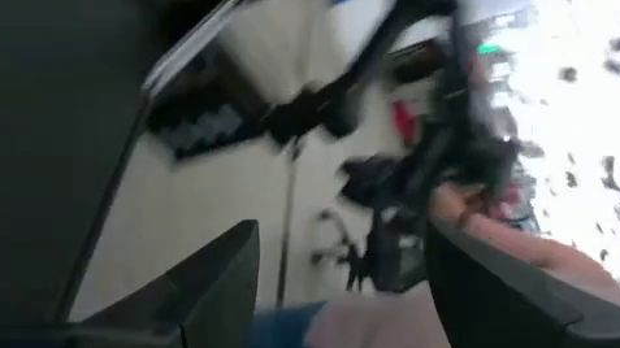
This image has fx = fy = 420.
Operator: Give the depth of the surface at x=293, y=192 relative to the camera.
Robot: The camera is 2.44 m from the surface at x=293, y=192.
Operator: Find which of the surface at x=115, y=101 and the surface at x=602, y=90 lies farther from the camera.
Robot: Probably the surface at x=602, y=90.
Operator: Estimate the distance from the camera to the surface at x=109, y=44.
Robot: I'd say 0.44 m.
Operator: Is the surface at x=334, y=251 at a shallower depth than the surface at x=549, y=5? (yes/no)
Robot: yes
